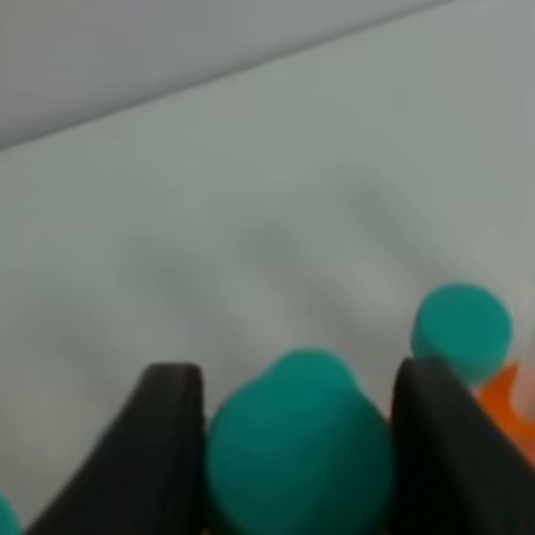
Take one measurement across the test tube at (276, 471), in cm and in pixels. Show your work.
Real span ≈ 1.9 cm
Edge pixels: (205, 471), (394, 471)
Span in pixels = 394 - 205 = 189 px
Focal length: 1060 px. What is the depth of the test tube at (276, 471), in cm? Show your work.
Depth = focal length * real span / span in pixels = 1060 * 1.9 / 189 = 10.7 cm
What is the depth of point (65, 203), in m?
0.390
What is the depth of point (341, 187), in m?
0.399
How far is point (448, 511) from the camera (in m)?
0.090
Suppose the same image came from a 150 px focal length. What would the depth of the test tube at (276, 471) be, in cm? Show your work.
Depth = focal length * real span / span in pixels = 150 * 1.9 / 189 = 1.5 cm
